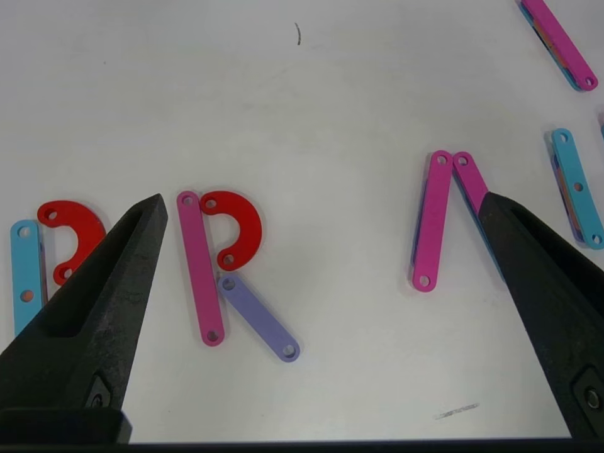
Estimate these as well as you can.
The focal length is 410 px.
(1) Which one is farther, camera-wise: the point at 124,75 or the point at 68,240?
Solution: The point at 124,75.
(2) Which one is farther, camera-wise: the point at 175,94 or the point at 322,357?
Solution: The point at 175,94.
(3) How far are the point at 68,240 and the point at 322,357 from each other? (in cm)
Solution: Roughly 22.8 centimetres.
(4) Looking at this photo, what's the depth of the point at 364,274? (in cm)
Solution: Roughly 34.9 centimetres.
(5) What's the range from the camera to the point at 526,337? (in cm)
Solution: Roughly 34.8 centimetres.
